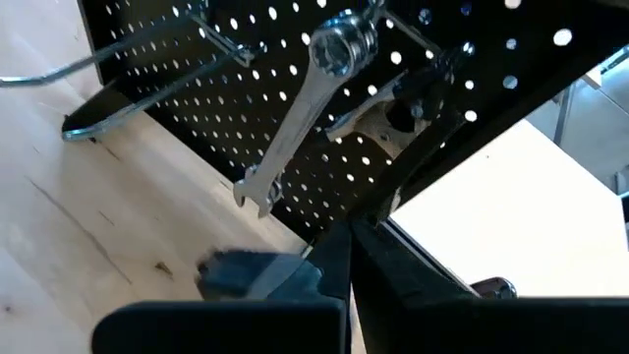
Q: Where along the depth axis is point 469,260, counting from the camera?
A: About 19.6 inches.
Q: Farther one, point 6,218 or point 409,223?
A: Point 409,223.
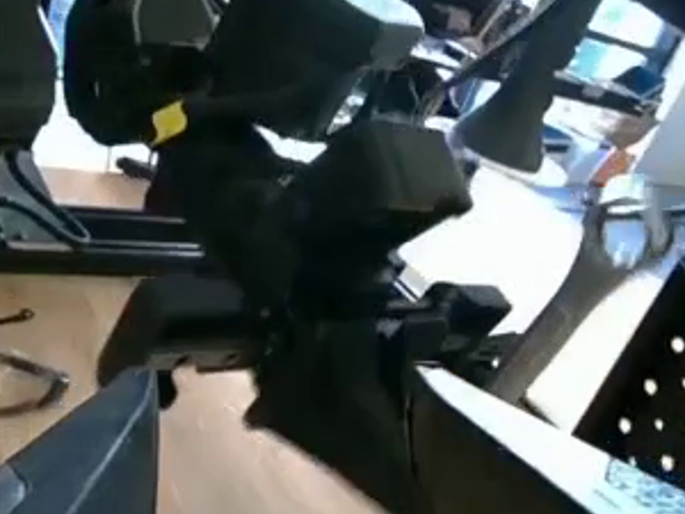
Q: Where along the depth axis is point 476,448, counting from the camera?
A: About 3.4 inches.
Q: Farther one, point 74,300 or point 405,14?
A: Point 74,300.
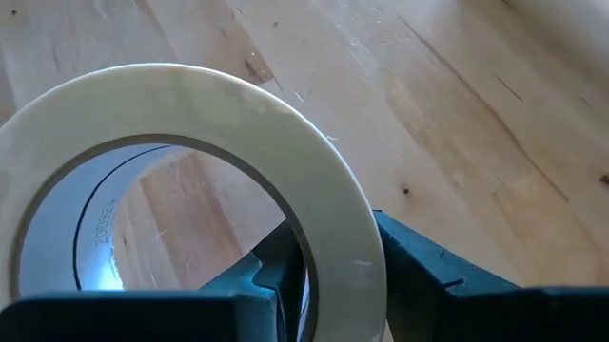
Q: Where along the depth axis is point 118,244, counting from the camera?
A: About 5.5 inches.
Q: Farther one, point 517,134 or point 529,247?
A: Point 517,134.
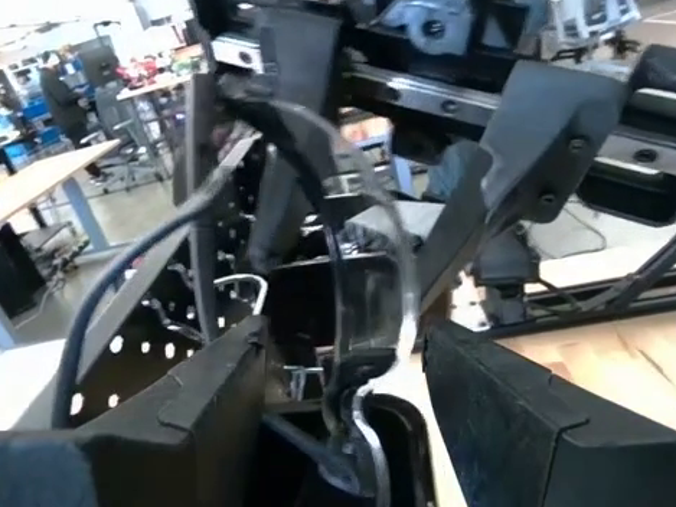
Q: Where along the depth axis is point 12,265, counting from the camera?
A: About 115.6 inches.
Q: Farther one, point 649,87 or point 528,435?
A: Point 649,87.
